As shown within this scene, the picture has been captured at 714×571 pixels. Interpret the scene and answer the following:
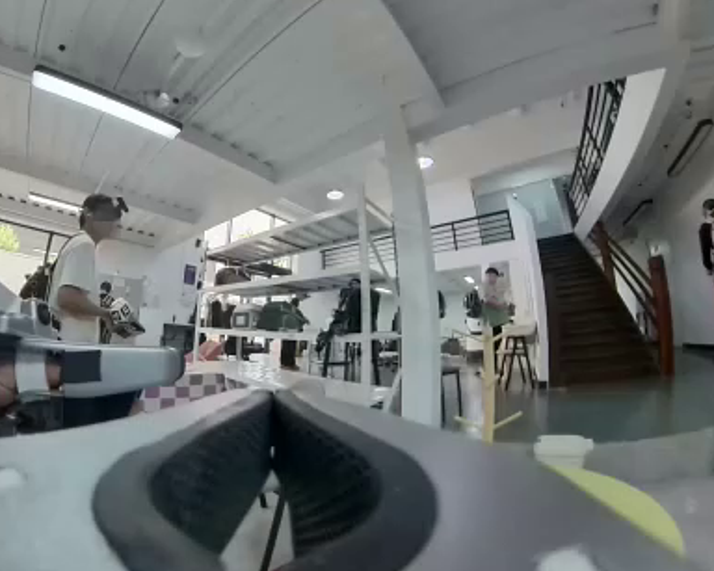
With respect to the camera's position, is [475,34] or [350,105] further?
[350,105]

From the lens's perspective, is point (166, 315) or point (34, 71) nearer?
point (34, 71)

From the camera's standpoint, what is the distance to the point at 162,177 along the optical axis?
2.749 metres

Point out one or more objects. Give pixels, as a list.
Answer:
- table (625, 506)
- cup (562, 452)

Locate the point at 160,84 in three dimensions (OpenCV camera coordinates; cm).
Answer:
(-140.3, -152.9, 144.1)

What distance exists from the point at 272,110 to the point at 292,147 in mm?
595

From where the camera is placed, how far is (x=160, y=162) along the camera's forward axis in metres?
2.437

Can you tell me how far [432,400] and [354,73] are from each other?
2376mm

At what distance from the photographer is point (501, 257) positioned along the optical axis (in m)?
4.004

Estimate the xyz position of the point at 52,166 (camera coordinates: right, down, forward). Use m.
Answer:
(-3.732, -1.441, 1.987)

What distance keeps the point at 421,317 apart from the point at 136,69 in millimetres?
2758

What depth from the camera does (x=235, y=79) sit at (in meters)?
1.595

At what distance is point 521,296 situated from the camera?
12.505ft

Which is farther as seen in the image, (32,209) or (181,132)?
(32,209)

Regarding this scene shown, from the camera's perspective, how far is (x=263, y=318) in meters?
2.633

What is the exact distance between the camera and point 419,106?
6.774 ft

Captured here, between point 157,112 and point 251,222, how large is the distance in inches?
91.99

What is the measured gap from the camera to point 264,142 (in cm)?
244.0
